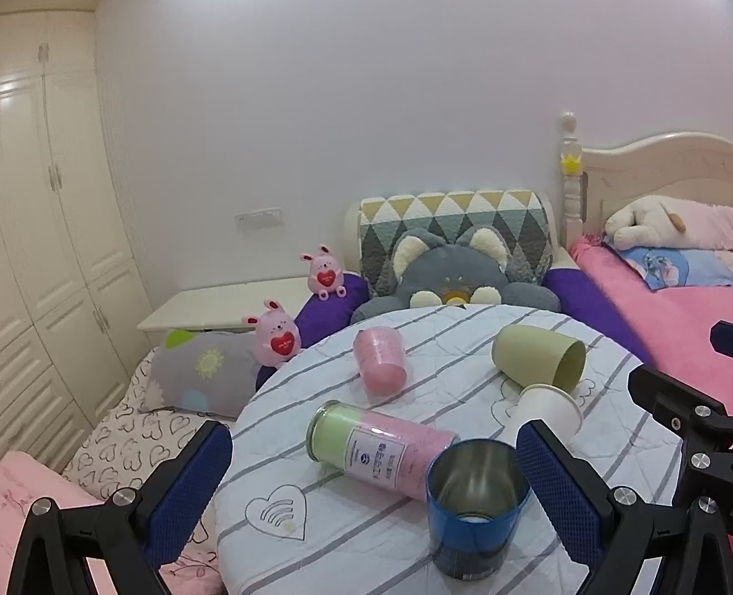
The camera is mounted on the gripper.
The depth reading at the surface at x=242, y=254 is 1.52m.
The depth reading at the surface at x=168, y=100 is 1.21m.
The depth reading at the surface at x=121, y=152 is 1.38m.
